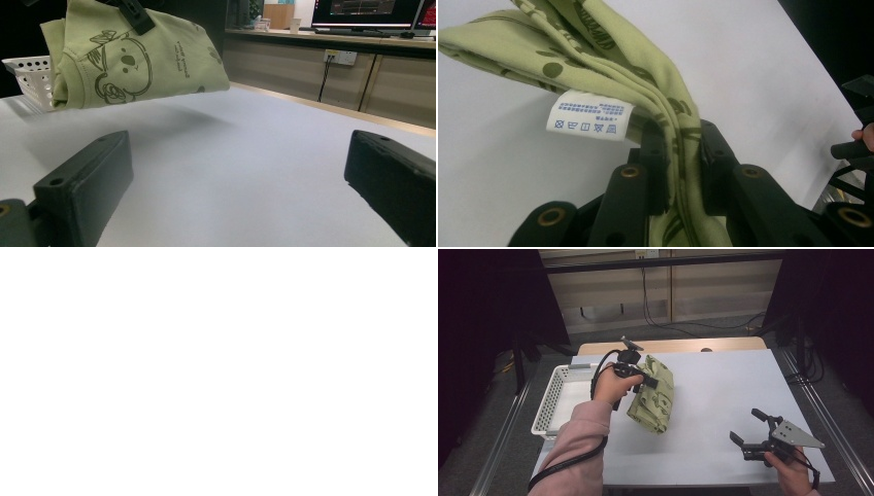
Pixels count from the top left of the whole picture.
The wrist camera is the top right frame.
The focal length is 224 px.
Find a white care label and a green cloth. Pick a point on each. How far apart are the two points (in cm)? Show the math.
White care label: at (589, 113), depth ≈ 8.4 cm
Green cloth: at (592, 46), depth ≈ 11.5 cm
Gap across the image ≈ 3.7 cm
Depth gap = 11.5 - 8.4 = 3.1 cm
Total distance = √(gap across the image² + depth gap²) = √(3.7² + 3.1²) = 4.8 cm
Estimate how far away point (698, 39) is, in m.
0.33
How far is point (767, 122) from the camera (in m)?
0.34
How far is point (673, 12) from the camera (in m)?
0.32
